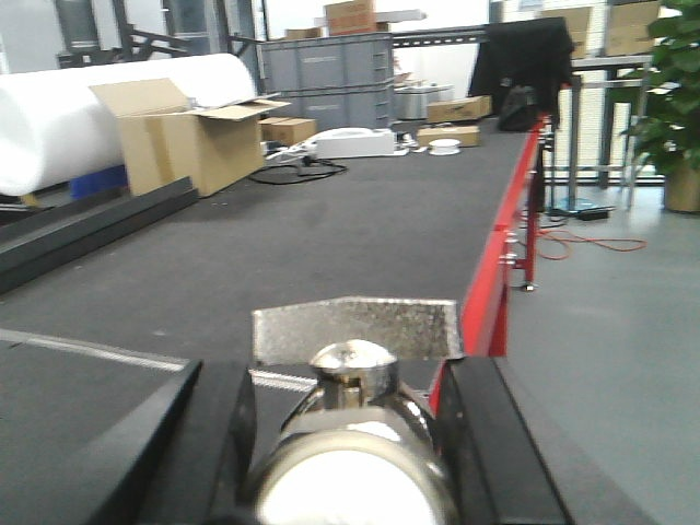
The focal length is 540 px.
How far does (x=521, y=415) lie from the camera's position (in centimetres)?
9.4

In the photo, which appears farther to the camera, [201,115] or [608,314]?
[608,314]

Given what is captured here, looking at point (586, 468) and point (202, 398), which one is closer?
point (586, 468)

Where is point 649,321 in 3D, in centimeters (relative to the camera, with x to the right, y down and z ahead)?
(123.8, 32.8, 215.0)

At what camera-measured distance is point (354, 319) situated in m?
0.154

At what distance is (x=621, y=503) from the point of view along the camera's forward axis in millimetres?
74

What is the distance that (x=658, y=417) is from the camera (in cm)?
165.1

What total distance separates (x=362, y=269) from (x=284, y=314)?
2.868 feet

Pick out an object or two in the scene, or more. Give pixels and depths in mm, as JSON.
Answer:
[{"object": "black rail", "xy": [89, 224], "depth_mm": 1231}, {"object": "valve", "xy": [352, 373], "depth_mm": 114}, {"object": "open cardboard box", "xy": [181, 143], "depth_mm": 1561}]

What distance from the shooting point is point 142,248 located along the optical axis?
1281mm

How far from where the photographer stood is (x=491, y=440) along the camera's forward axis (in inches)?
3.43

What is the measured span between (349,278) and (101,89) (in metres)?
0.879

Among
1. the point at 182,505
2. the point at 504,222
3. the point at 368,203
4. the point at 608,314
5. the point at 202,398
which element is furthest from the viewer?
the point at 608,314

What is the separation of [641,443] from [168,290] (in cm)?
140.5

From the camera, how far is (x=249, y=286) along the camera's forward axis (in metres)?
1.006

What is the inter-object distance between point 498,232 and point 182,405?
44.31 inches

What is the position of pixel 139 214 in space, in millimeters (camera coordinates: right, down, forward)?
(-513, -61, 1407)

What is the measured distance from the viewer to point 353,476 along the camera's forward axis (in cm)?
8.6
